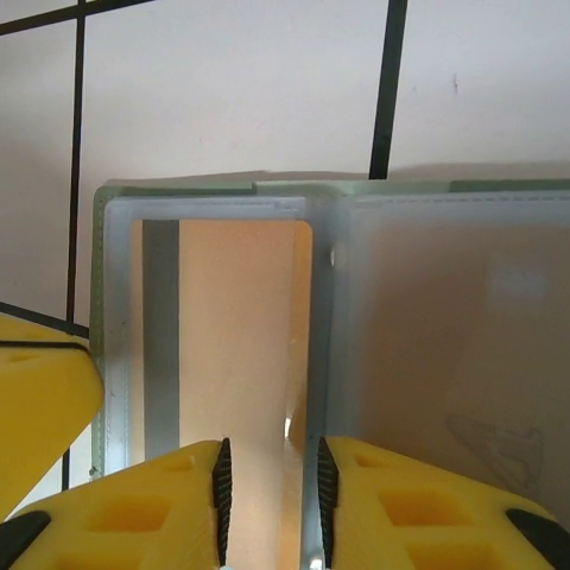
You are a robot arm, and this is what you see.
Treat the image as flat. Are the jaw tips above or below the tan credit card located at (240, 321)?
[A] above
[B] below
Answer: [B] below
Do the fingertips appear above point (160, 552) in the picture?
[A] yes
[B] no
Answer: [A] yes
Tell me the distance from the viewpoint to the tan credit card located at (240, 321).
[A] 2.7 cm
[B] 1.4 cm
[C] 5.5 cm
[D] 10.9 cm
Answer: [D] 10.9 cm
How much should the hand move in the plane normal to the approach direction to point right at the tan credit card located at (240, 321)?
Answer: left by 0.8 cm / up by 1.7 cm
